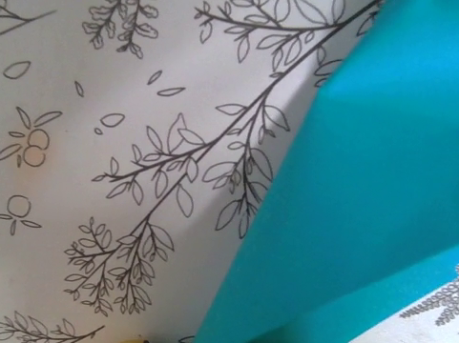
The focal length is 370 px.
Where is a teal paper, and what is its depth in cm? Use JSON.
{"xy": [374, 194], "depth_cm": 6.9}
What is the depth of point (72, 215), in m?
0.088
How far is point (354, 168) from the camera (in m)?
0.070
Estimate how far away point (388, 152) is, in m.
0.069
